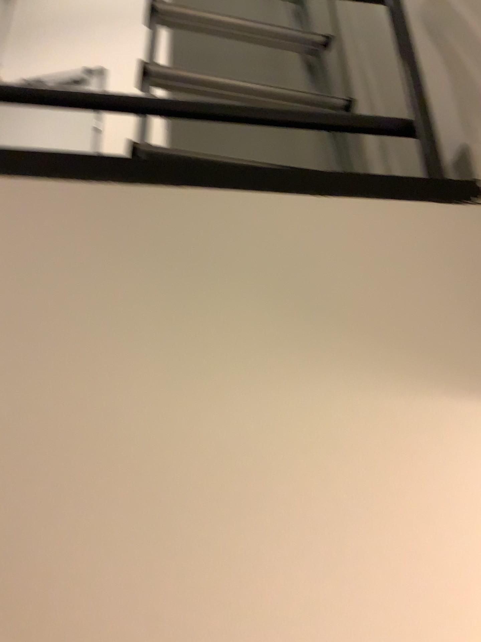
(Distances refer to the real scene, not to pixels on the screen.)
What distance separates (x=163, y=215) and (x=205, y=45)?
116 cm

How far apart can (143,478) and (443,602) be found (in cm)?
37

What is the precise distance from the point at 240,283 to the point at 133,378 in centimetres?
20

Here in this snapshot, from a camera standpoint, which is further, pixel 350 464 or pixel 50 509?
pixel 350 464

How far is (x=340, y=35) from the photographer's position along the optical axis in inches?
58.3

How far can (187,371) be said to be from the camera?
667 millimetres

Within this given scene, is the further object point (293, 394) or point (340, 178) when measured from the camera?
point (340, 178)

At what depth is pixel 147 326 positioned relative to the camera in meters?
0.68

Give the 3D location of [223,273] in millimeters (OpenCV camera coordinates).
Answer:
(-23, -56, 735)

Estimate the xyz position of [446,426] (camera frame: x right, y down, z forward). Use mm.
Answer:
(266, 144, 689)

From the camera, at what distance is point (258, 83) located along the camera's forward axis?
151cm

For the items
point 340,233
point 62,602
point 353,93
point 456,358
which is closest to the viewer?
point 62,602

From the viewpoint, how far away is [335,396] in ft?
2.26

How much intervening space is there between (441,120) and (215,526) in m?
0.82

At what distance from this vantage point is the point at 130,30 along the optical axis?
3.56 m

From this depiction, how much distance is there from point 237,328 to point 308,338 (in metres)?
0.10

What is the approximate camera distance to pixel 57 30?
3732 millimetres

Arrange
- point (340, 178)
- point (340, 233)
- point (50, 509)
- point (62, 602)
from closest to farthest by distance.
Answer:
point (62, 602), point (50, 509), point (340, 233), point (340, 178)

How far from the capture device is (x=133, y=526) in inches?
23.1

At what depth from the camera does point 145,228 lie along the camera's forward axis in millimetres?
748

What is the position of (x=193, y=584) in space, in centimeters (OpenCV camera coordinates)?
(-5, 29, 57)

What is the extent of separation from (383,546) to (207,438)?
236 millimetres

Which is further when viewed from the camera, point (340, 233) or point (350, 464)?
point (340, 233)
